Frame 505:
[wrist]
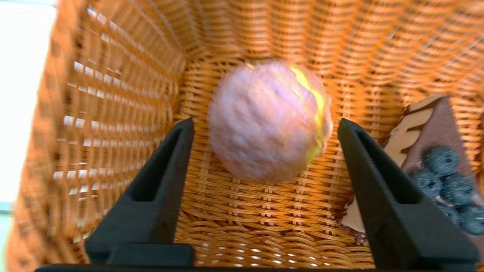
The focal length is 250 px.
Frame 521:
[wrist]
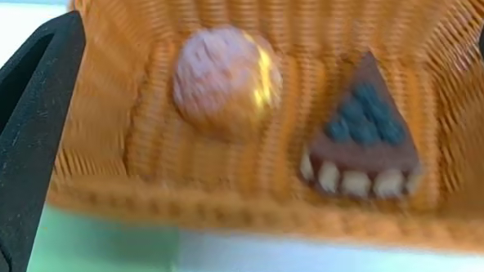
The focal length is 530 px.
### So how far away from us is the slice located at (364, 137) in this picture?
approx. 0.322 m

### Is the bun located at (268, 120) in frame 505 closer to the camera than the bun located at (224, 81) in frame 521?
yes

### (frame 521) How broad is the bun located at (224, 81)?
approx. 0.073 m

